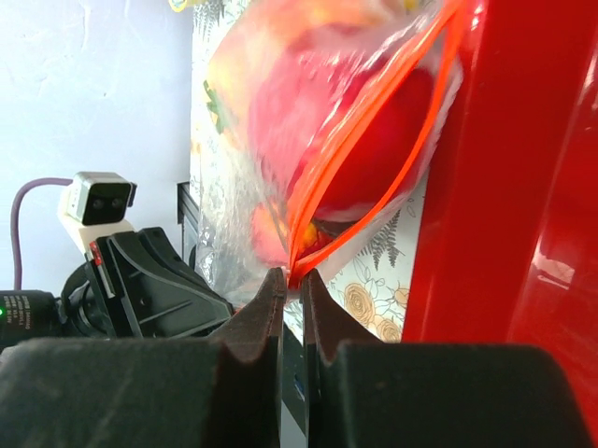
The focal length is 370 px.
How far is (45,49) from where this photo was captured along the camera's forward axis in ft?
1.677

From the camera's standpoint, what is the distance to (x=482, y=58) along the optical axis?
0.131 m

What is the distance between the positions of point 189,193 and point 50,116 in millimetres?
250

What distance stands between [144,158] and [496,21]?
639 millimetres

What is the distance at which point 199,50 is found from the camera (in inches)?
21.95

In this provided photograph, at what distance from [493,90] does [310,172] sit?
0.077 metres

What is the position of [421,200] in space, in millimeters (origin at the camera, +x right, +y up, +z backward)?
(85, 19, -255)

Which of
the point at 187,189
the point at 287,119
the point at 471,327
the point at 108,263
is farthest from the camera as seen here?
the point at 187,189

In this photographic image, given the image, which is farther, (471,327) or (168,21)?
(168,21)

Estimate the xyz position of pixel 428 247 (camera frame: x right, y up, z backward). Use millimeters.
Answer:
(57, -9, -162)

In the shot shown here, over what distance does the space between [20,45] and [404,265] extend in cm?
57.9

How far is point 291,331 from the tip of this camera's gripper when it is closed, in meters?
0.311

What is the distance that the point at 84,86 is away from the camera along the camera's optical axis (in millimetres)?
558

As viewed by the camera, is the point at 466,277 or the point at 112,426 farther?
the point at 466,277

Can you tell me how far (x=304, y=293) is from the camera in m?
0.113

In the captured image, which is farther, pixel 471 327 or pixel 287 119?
pixel 471 327

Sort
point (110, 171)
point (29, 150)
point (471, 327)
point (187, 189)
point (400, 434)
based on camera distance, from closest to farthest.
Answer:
1. point (400, 434)
2. point (471, 327)
3. point (29, 150)
4. point (110, 171)
5. point (187, 189)

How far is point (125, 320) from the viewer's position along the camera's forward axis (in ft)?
0.995

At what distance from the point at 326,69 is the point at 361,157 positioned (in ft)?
0.124

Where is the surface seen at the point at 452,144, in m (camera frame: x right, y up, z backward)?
(0.060, 0.033, -0.144)

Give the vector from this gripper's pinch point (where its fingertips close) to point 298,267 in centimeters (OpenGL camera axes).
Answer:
(0.1, 0.4, 1.1)

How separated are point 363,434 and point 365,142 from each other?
125mm

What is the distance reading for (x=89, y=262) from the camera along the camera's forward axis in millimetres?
300

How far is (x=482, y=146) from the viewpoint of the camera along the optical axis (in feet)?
0.482

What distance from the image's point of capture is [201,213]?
2.073 feet

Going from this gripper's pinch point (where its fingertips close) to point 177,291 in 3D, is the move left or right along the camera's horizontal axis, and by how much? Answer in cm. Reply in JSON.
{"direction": "left", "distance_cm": 9.6}

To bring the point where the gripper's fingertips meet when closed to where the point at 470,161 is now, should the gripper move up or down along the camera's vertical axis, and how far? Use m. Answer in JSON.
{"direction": "up", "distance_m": 0.046}
